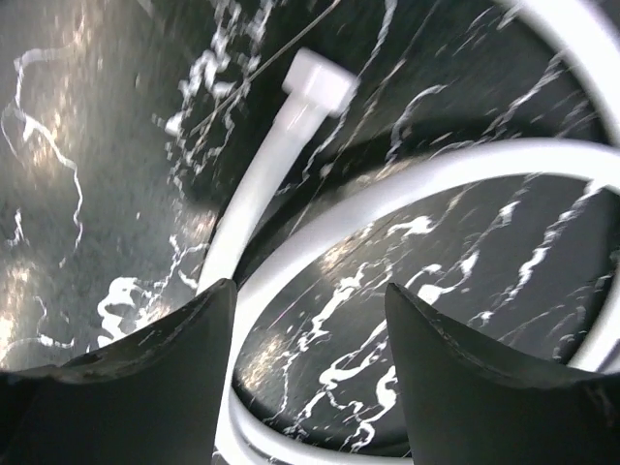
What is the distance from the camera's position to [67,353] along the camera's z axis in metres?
0.196

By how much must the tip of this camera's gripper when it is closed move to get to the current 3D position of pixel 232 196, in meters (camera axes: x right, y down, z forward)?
(-0.033, -0.037, 0.016)

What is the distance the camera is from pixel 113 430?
61 mm

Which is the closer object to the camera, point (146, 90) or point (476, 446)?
point (476, 446)

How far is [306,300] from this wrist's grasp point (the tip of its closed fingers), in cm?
5.4

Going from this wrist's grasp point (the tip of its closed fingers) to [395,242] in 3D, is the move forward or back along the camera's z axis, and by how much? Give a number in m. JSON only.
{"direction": "forward", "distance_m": 0.041}

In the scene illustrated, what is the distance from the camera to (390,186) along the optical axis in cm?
15.2

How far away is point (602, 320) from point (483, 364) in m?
0.241

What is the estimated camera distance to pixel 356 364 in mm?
234

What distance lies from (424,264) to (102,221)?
156mm

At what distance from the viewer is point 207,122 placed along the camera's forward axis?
0.484 feet

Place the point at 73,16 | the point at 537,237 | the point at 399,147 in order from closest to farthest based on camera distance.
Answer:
1. the point at 73,16
2. the point at 399,147
3. the point at 537,237

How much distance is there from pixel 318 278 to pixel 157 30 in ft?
0.414

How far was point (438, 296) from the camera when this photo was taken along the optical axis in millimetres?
214

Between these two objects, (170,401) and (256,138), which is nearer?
(170,401)

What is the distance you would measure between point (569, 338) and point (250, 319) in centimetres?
21.7

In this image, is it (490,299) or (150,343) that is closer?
(150,343)

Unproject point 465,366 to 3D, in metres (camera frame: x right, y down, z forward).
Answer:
(0.028, 0.024, 0.069)

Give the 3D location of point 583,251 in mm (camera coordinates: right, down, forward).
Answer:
(153, 8, 213)

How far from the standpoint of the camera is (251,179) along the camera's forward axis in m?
0.149

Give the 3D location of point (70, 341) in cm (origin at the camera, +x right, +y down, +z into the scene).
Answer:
(-12.5, 5.4, 19.2)

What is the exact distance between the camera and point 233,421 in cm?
22.4

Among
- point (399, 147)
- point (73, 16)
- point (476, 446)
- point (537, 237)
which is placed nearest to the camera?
point (476, 446)

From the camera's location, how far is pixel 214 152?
154 mm

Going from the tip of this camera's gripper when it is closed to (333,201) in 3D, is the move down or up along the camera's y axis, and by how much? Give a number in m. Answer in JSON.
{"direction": "up", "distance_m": 0.036}

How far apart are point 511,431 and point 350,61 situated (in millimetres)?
130

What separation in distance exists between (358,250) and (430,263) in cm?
4.1
